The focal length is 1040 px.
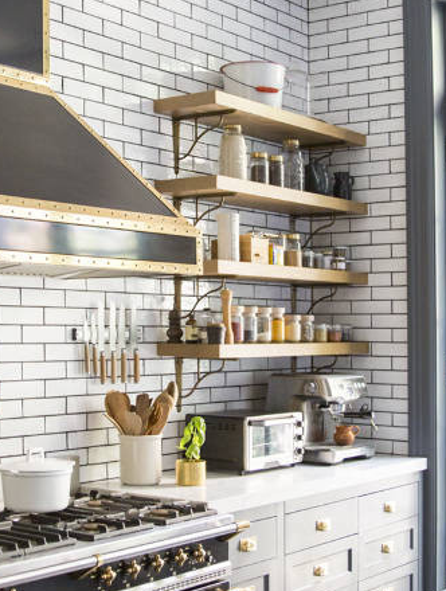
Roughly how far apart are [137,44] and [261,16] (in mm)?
999

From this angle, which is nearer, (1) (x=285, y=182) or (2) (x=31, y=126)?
(2) (x=31, y=126)

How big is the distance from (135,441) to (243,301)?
4.05ft

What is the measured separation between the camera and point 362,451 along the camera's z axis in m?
4.87

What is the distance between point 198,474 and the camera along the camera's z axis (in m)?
3.94

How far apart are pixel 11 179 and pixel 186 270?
0.86 m

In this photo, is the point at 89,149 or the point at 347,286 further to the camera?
the point at 347,286

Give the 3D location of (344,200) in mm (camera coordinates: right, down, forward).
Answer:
(594, -462, 5107)

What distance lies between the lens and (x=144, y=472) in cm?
393

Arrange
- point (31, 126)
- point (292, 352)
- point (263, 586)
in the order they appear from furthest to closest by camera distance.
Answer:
point (292, 352) → point (263, 586) → point (31, 126)

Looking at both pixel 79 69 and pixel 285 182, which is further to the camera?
pixel 285 182

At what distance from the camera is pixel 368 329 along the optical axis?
5262 mm

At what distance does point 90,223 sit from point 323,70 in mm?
2618

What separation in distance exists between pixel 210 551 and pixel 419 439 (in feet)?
6.00

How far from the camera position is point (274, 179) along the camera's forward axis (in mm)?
4826

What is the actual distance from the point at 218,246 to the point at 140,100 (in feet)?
2.28

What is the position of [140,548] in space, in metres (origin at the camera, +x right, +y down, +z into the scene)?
(-0.25, 0.77, 3.16)

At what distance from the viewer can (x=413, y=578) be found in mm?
4887

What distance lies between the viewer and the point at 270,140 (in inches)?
202

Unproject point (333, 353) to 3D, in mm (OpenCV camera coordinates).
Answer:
(528, 279, 4957)

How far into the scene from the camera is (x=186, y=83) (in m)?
4.64

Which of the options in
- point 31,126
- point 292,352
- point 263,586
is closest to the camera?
point 31,126

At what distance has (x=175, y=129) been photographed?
4.49 metres
